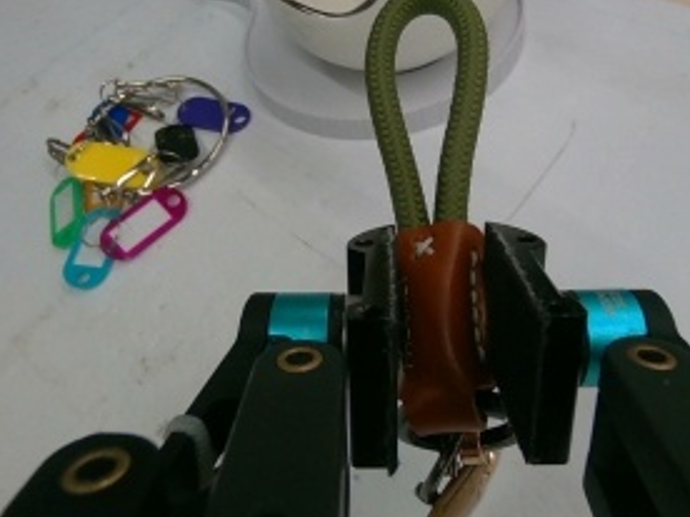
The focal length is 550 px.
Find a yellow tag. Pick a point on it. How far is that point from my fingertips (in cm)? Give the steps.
Where the fingertips would meet: pixel (427, 283), depth: about 11.2 cm
Yellow tag: pixel (106, 163), depth: about 29.1 cm
Forward = object depth - fingertip depth = 29.1 - 11.2 = 17.9 cm
Right of the fingertips: about -15.9 cm
Down from the fingertips: about -5.4 cm
Distance = sqrt(forward^2 + right^2 + down^2) = sqrt(17.9^2 + (-15.9)^2 + (-5.4)^2) = 24.5 cm
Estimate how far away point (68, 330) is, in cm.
25.7
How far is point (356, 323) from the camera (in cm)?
7.5
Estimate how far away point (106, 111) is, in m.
0.321
